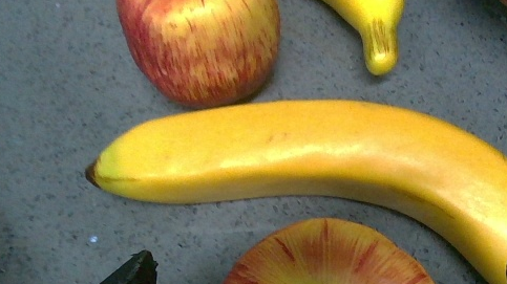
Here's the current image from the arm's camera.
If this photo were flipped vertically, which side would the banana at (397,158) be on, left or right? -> right
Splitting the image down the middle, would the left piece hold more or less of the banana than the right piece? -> less
